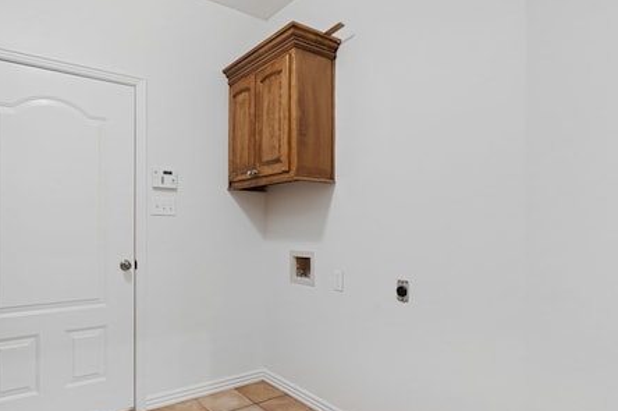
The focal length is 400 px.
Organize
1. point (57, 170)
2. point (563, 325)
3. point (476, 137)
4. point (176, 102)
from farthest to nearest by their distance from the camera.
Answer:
1. point (176, 102)
2. point (57, 170)
3. point (476, 137)
4. point (563, 325)

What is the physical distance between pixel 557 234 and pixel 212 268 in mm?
1986

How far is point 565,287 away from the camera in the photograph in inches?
56.9

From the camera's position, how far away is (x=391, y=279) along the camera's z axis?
2067 millimetres

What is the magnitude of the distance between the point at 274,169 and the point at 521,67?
49.7 inches

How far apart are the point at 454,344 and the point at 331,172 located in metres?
1.12

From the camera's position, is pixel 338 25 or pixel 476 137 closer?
pixel 476 137

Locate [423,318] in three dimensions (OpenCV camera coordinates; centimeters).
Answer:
(53, 53, 191)

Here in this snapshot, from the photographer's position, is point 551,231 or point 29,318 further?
point 29,318

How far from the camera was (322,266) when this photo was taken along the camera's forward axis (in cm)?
247

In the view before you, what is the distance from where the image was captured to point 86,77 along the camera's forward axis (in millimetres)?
2258

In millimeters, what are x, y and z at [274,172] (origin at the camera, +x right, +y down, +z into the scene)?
(-205, -190, 2346)

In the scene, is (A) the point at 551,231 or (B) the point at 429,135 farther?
(B) the point at 429,135

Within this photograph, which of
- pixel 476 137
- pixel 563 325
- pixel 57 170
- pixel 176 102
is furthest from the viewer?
pixel 176 102

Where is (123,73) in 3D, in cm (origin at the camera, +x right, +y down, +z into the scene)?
(-112, -79, 238)

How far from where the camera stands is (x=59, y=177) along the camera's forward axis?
7.01ft

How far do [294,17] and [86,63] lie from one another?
1.37 m

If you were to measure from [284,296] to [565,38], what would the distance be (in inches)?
80.1

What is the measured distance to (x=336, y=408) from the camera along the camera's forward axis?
7.67ft

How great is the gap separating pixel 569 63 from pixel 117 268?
235cm

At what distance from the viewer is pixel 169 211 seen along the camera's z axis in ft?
8.28

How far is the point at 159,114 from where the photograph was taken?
2521 millimetres

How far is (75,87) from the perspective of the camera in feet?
7.27
